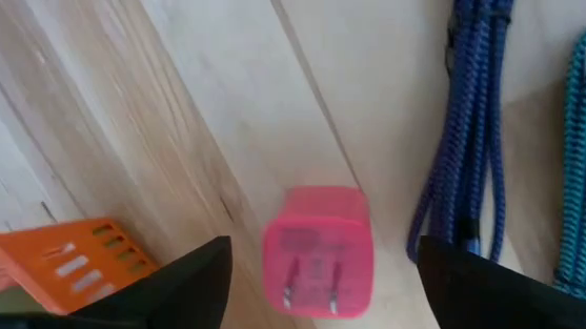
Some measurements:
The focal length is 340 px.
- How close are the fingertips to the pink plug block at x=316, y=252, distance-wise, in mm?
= 6
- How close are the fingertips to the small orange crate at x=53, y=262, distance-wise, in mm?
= 92
